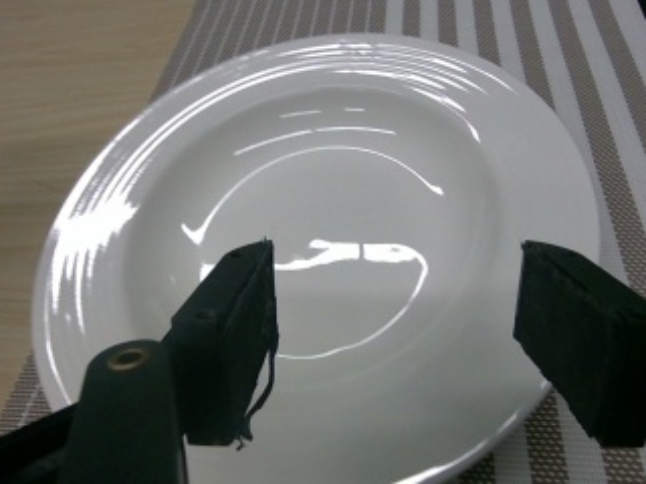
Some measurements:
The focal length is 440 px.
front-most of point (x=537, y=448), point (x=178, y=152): Point (x=537, y=448).
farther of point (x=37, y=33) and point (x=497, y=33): Point (x=37, y=33).
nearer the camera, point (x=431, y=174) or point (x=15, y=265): Point (x=431, y=174).
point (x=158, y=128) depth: 22cm.
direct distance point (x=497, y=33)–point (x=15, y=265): 30cm.
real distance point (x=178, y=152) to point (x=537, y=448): 19cm.
